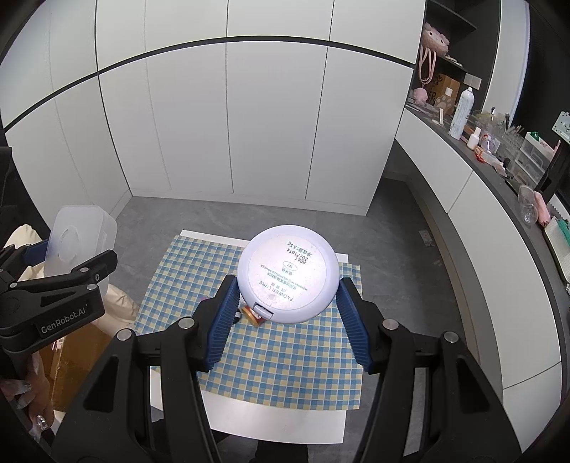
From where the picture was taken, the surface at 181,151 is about 1167 mm away.
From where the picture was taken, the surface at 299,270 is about 109 mm away.
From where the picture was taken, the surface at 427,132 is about 736 mm away.
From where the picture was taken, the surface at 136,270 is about 1066 mm away.
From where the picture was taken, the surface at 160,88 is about 860 mm away.
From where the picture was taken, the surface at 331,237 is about 1369 mm away.
